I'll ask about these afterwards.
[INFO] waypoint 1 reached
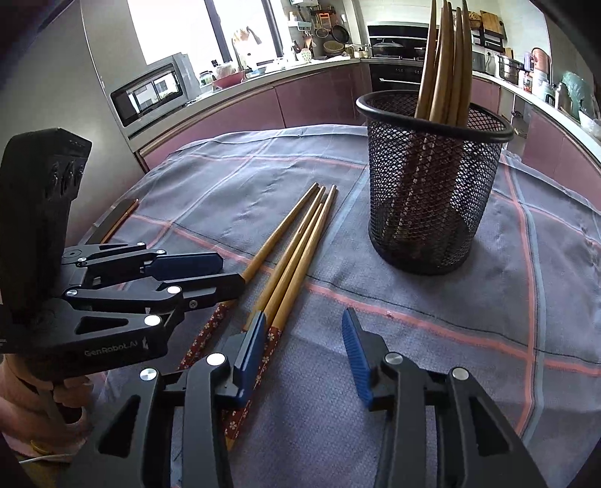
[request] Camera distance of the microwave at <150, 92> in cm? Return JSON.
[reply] {"estimate_cm": 55.0}
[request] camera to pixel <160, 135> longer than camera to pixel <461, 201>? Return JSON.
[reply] {"estimate": true}
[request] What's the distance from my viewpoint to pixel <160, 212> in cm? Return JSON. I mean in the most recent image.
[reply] {"estimate_cm": 25.6}
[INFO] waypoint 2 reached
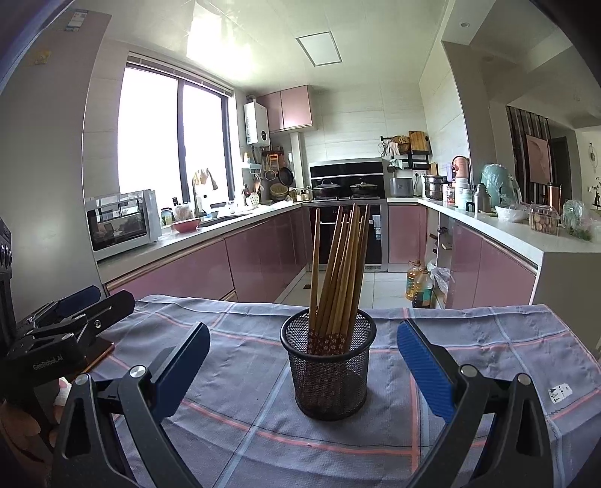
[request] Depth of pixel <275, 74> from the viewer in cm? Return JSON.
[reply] {"estimate_cm": 184.2}
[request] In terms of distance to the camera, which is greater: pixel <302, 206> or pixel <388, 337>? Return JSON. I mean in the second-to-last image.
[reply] {"estimate": "pixel <302, 206>"}
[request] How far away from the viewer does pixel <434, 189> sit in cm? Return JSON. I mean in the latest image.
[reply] {"estimate_cm": 171.8}
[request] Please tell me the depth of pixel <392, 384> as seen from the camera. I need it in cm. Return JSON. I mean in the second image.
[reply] {"estimate_cm": 22.2}
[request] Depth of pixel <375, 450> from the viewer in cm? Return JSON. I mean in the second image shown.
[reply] {"estimate_cm": 14.7}
